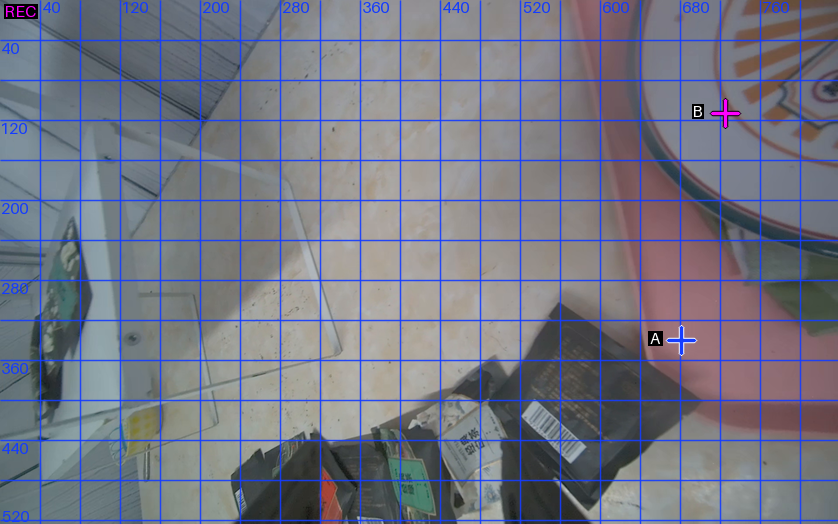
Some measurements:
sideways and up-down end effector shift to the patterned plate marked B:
Right 0.142 meters, up 0.091 meters
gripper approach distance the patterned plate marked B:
0.091 meters
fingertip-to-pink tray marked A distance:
0.152 meters
